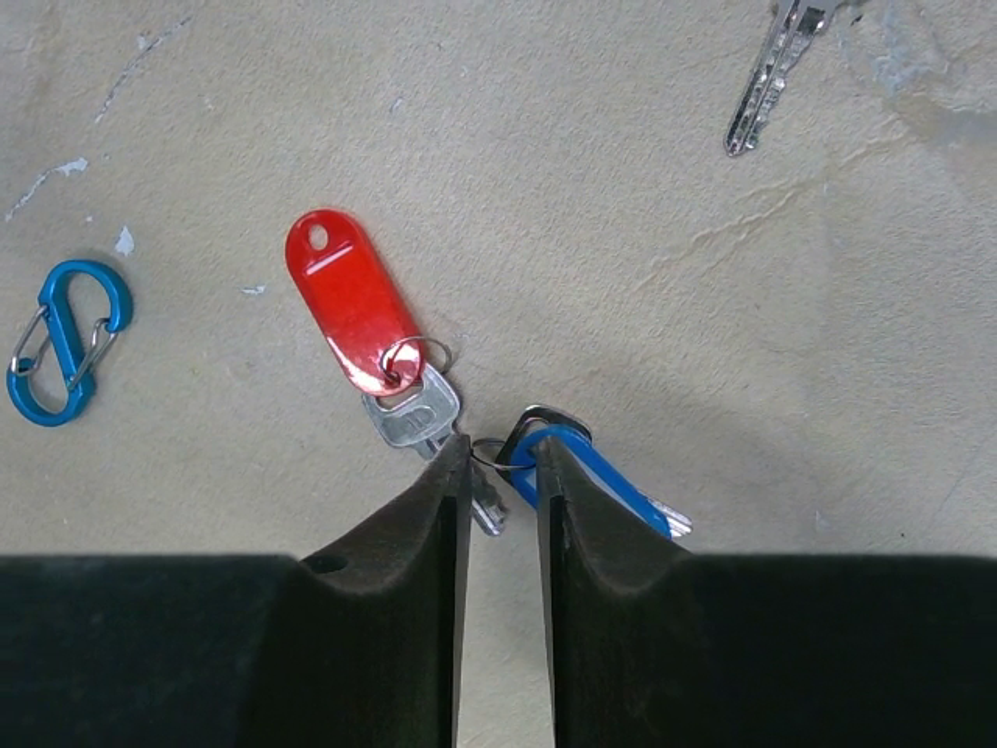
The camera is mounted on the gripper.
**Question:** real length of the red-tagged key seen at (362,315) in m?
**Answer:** 0.049 metres

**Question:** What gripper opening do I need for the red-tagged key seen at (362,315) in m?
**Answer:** 0.021 metres

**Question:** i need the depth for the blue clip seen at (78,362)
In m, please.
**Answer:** 0.165 metres

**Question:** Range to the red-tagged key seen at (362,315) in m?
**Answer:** 0.151 metres

